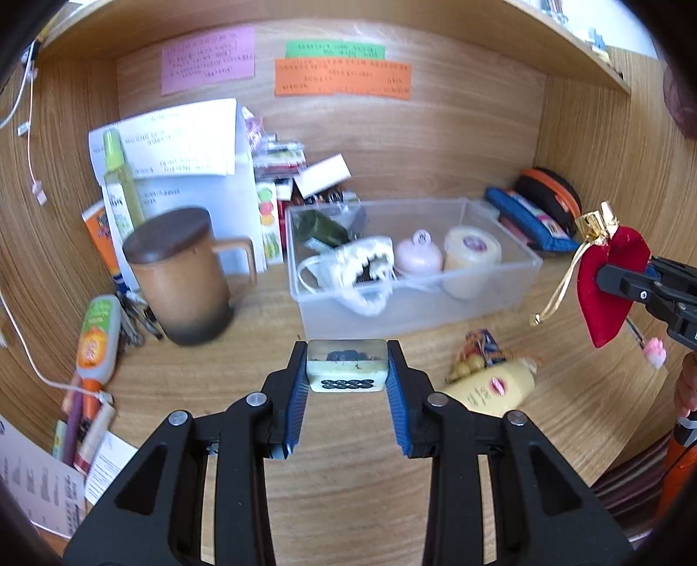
### Pixel [492, 368] — depth?
a: 12 in b: 8 in
b

### If I'm looking through this camera, how far away is pixel [140, 347]?
a: 9 in b: 2 in c: 4 in
a

### Tell me the distance from the viewpoint to pixel [377, 167].
a: 10 in b: 41 in c: 26 in d: 16 in
d

### 4.8 in: is pixel [267, 409] farther than that from the camera?
a: No b: Yes
a

### What distance separates pixel [344, 491] from the camera?
a: 12 in b: 17 in c: 8 in d: 6 in
d

